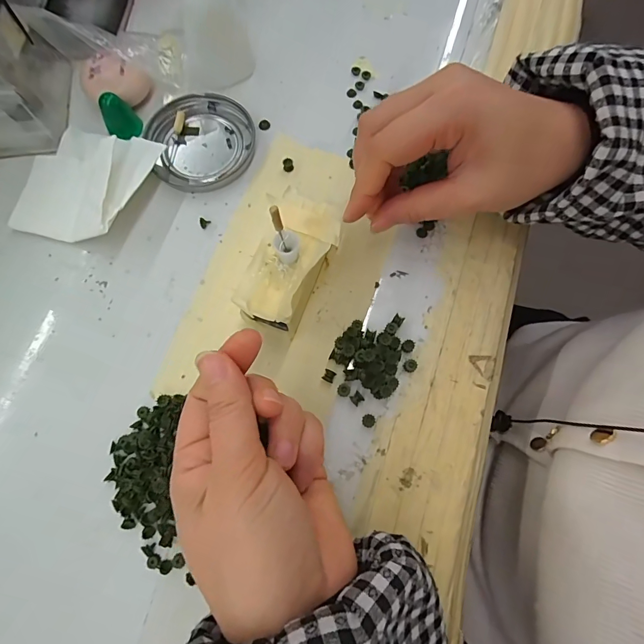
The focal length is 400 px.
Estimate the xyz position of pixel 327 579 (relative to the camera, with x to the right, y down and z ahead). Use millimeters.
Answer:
(2, 98, 154)

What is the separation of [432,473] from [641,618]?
0.103m

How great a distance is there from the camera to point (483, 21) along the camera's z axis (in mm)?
331

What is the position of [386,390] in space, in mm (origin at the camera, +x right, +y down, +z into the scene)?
(38, 40, 235)

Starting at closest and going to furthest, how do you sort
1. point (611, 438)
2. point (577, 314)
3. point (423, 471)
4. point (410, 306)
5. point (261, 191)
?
1. point (611, 438)
2. point (423, 471)
3. point (410, 306)
4. point (261, 191)
5. point (577, 314)

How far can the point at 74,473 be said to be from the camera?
231 millimetres

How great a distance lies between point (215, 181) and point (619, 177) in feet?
0.795

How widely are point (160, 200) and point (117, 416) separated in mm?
147

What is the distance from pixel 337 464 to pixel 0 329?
0.231m

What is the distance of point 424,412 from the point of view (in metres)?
0.241

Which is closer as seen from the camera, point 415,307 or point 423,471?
point 423,471

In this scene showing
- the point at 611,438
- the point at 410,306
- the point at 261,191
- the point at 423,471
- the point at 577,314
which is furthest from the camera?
the point at 577,314

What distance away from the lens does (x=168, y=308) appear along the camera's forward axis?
26.2 cm

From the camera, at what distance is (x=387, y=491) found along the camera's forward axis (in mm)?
228

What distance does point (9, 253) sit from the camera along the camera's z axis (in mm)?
272

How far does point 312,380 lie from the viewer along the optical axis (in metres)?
0.244

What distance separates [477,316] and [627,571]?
14.3cm

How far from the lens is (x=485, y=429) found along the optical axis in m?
0.239

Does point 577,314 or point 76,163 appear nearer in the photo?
point 76,163

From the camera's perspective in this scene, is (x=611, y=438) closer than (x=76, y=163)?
Yes

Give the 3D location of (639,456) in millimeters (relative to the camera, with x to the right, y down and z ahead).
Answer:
(140, 59, 177)

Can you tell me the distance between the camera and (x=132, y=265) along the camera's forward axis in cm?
27.1

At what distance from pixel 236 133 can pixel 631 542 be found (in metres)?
0.327
